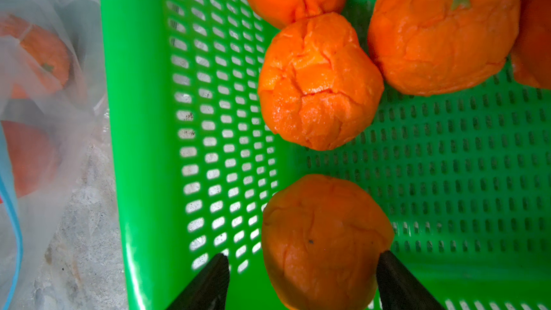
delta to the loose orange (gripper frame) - 0.4 in to the right / 0.4 in up / 0.0 in forward
